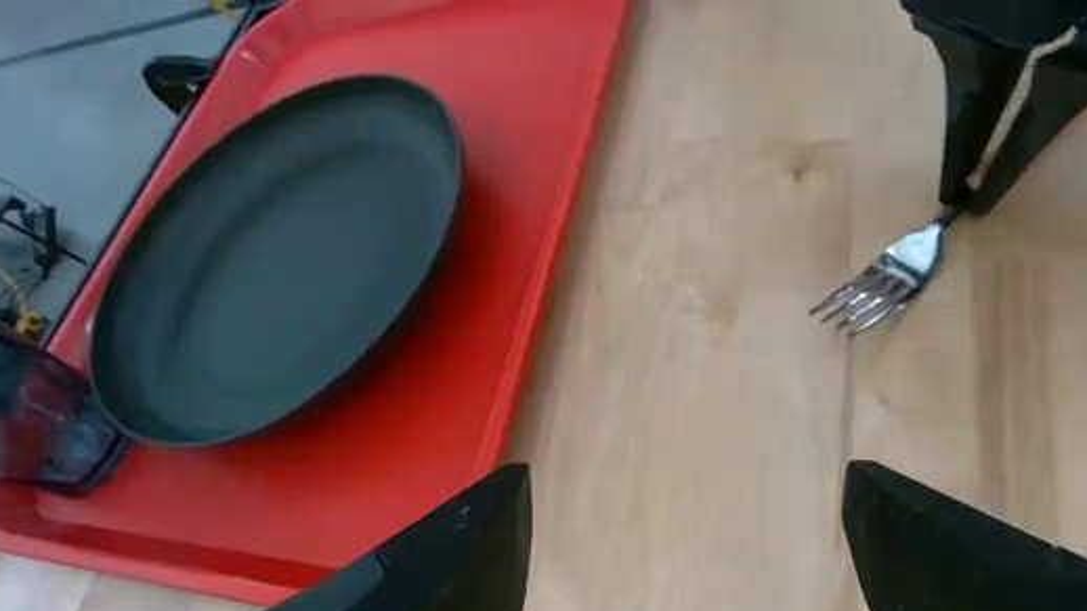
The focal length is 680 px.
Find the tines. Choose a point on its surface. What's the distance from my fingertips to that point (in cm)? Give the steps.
Where the fingertips would meet: at (689, 502), depth ~ 11.0 cm
Tines: at (874, 297), depth ~ 28.1 cm
Forward = object depth - fingertip depth = 28.1 - 11.0 = 17.1 cm
Right of the fingertips ~ 9.3 cm
Down from the fingertips ~ -5.5 cm
Distance = sqrt(forward**2 + right**2 + down**2) = sqrt(17.1**2 + 9.3**2 + (-5.5)**2) = 20.2 cm
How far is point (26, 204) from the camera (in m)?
2.578
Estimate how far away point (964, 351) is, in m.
0.258
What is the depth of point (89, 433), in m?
0.375
